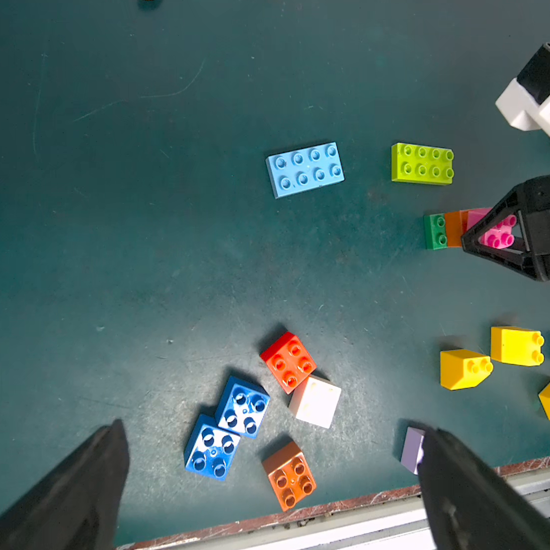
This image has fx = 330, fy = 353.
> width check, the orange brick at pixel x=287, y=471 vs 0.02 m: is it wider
yes
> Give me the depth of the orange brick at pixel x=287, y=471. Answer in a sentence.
The orange brick at pixel x=287, y=471 lies at roughly 0.265 m from the camera.
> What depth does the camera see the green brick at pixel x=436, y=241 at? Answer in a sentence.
The green brick at pixel x=436, y=241 sits 0.310 m from the camera.
